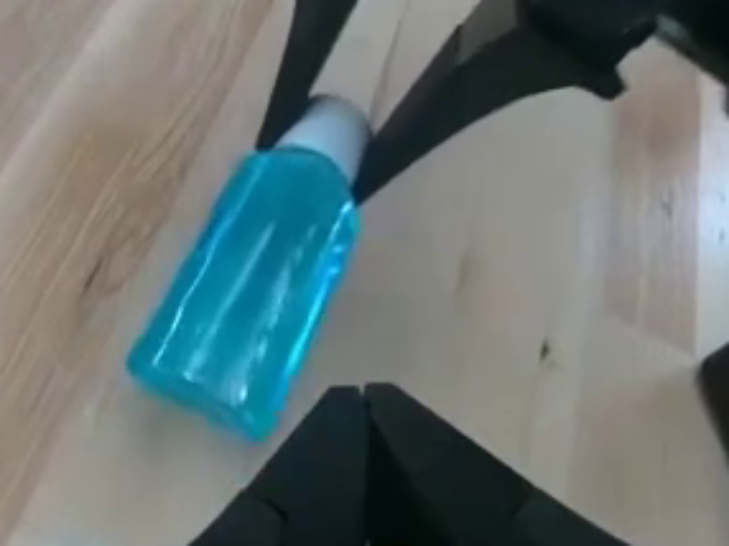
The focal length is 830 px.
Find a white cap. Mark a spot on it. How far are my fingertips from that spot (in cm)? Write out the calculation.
Where the fingertips would meet: at (370, 415), depth ≈ 11.0 cm
White cap: at (330, 131), depth ≈ 21.3 cm
Forward = object depth − fingertip depth = 21.3 − 11.0 = 10.3 cm
Right of the fingertips ≈ -0.1 cm
Down from the fingertips ≈ -5.5 cm
Distance = √(forward² + right² + down²) = √(10.3² + (-0.1)² + (-5.5)²) = 11.7 cm
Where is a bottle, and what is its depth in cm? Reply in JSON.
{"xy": [217, 353], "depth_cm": 18.2}
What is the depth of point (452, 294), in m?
0.252
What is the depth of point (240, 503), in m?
0.072
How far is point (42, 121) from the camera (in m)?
0.229
